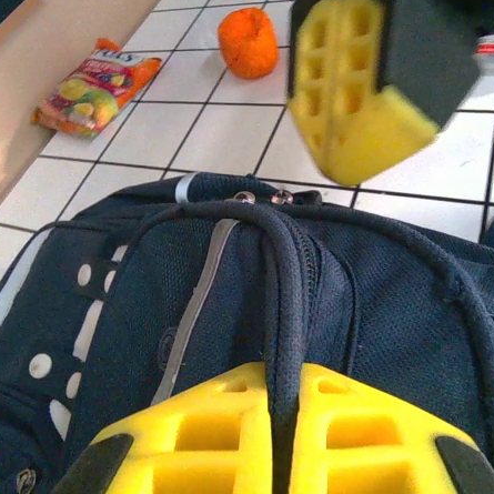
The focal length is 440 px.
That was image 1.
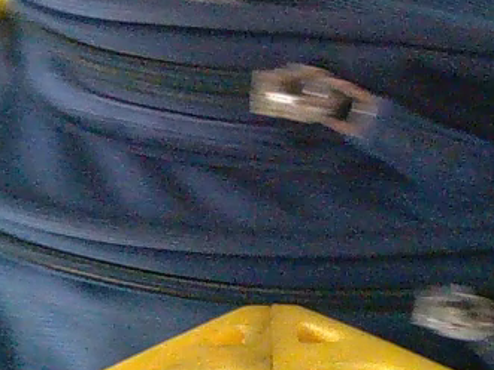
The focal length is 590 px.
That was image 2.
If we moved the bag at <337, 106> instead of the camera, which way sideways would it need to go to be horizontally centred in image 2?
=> Left
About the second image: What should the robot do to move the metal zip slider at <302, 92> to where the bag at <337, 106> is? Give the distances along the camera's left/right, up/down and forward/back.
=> Right: 6 mm, down: 2 mm, forward: 2 mm
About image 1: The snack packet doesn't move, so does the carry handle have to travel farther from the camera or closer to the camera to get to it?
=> Farther
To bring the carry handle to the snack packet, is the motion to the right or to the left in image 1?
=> Left
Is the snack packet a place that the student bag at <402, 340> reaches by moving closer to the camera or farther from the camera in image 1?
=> Farther
